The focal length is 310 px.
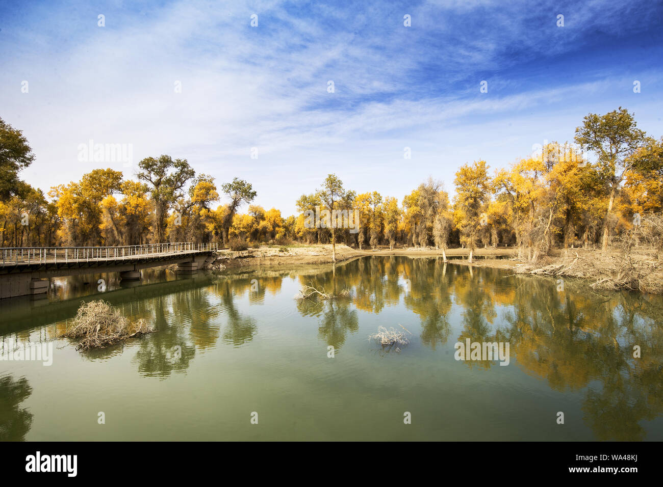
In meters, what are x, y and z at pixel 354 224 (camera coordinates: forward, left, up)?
(73.94, -5.46, 4.38)

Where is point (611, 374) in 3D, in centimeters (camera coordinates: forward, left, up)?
(1077, -960, -448)

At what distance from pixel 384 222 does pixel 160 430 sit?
72.8m

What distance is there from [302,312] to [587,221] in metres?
44.7

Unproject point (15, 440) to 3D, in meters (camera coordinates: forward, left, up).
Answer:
(7.73, 7.77, -4.86)

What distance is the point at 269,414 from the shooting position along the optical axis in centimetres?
872

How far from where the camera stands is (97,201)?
5222 centimetres

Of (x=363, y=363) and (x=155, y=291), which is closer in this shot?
(x=363, y=363)

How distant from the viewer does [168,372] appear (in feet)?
38.3

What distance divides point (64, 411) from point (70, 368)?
374 cm

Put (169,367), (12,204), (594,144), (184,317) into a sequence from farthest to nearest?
(12,204) → (594,144) → (184,317) → (169,367)

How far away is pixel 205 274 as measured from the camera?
4278 cm

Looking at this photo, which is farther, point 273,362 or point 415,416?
point 273,362

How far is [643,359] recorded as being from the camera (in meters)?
12.0

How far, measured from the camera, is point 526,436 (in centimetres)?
762

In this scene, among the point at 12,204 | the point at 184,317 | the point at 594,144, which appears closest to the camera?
the point at 184,317

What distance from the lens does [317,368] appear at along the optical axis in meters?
11.8

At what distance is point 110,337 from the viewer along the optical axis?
14617 mm

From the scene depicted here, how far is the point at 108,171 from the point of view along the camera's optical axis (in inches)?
2140

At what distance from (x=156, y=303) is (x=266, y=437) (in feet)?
65.3

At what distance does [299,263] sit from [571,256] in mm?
36757
